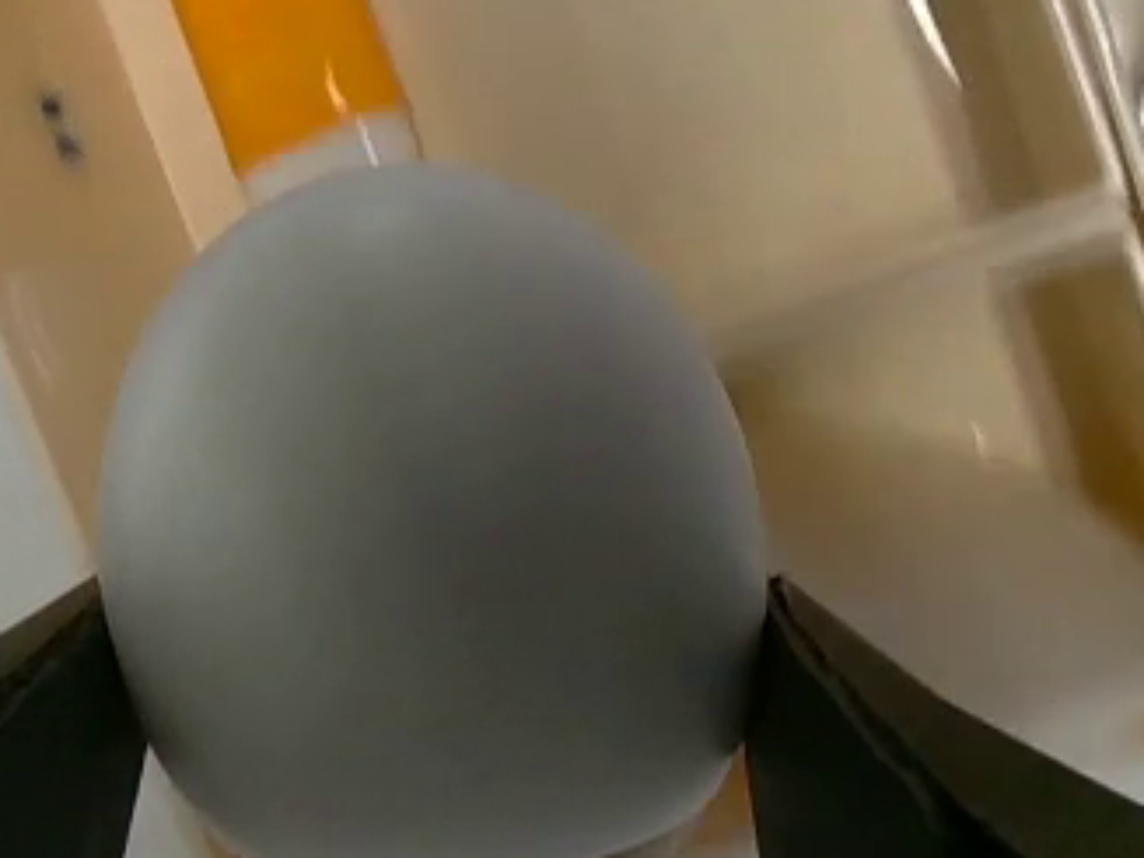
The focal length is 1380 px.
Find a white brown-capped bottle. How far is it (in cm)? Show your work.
Pixel: (421, 506)
Opposite edges: (103, 470), (761, 619)
Size in the image = √((761 − 103)² + (619 − 470)²) = 675 px
Actual size ≈ 6.3 cm
Depth = focal length × actual size ÷ size in the image = 1380 × 6.3 ÷ 675 = 12.9 cm
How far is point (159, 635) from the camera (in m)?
0.125
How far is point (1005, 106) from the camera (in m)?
0.237
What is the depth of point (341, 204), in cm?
11.2
